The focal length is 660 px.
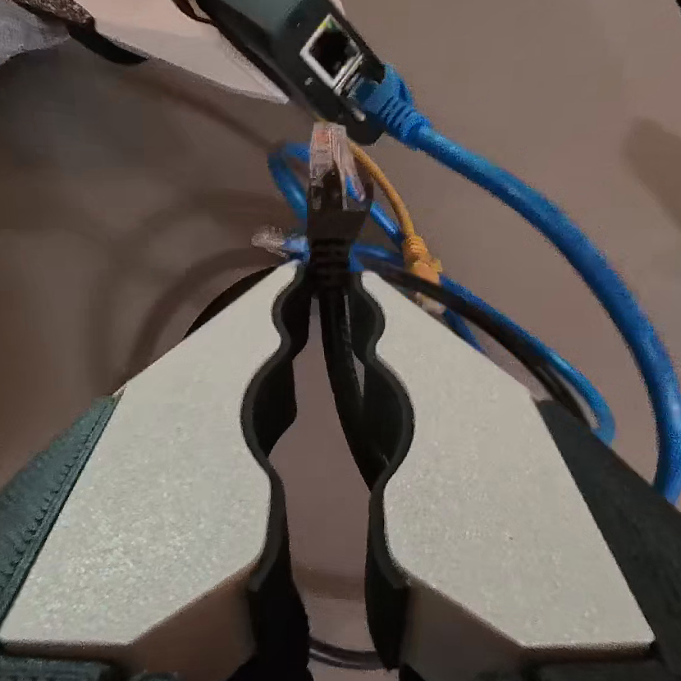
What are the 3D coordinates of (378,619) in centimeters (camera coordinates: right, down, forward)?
(0.4, 3.3, 7.8)

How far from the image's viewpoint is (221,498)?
8.0cm

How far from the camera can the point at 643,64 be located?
431mm

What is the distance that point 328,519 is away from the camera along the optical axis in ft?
0.871

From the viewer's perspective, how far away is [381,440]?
0.108 metres

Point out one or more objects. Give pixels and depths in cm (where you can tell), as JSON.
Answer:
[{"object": "black ethernet cord", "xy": [333, 226]}, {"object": "switch", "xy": [269, 6], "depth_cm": 17.2}, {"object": "plugged blue cord", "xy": [524, 193]}]

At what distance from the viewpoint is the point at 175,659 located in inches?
2.59

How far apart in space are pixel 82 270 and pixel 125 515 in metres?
0.229

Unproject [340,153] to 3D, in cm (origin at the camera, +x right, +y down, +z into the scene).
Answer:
(0.0, -4.3, 15.0)

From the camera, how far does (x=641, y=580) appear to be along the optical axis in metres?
0.071

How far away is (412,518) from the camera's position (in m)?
0.078

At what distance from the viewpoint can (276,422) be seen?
0.352 feet
